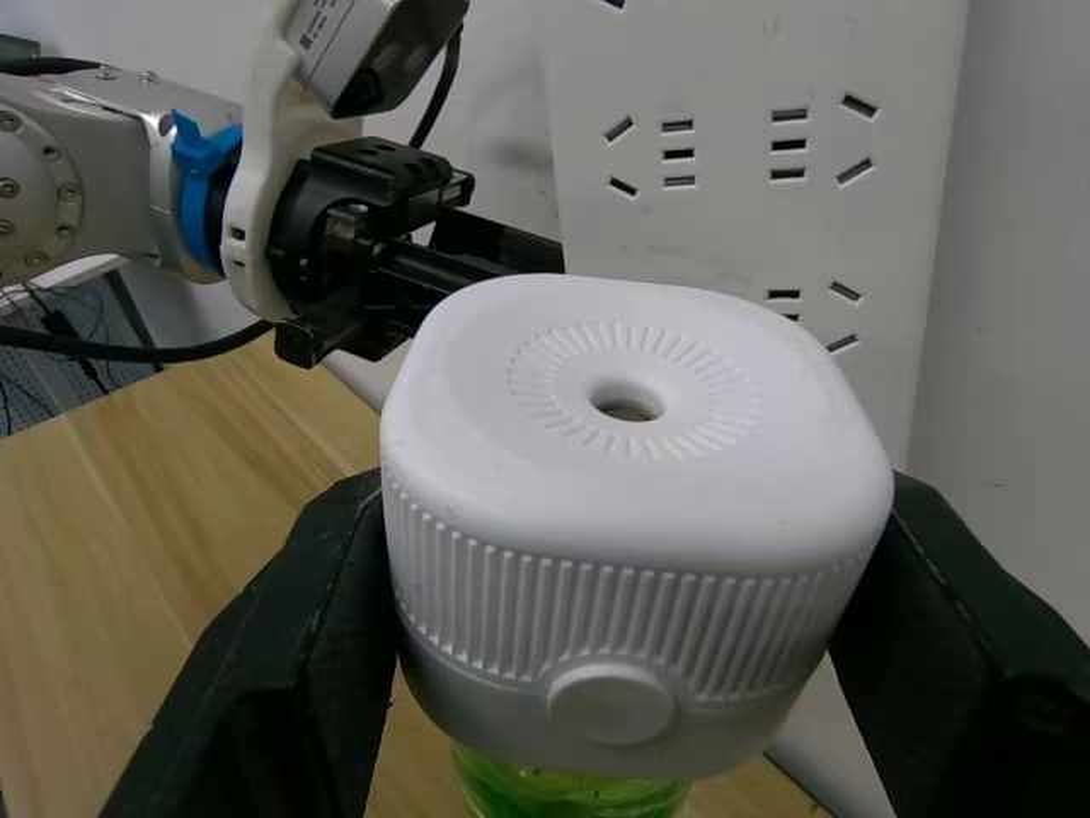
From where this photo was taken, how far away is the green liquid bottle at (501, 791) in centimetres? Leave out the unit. 9.3
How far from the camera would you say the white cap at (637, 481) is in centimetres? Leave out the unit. 6.4
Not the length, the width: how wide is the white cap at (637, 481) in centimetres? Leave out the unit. 4.9
